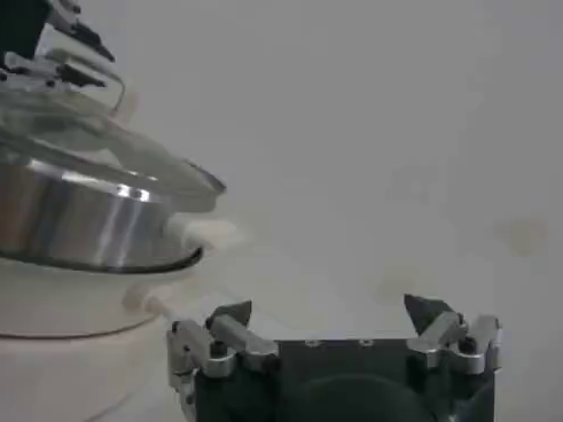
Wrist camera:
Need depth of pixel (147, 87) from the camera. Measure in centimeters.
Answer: The camera is 73.0 centimeters from pixel (147, 87).
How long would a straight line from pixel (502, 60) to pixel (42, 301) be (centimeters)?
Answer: approx 66.2 centimeters
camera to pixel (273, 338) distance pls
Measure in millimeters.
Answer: Roughly 609 millimeters.
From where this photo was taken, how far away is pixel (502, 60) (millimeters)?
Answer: 562 millimeters from the camera.
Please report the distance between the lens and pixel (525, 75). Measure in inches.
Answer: Estimated at 21.9 inches.
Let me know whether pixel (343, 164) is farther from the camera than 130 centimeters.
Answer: No.
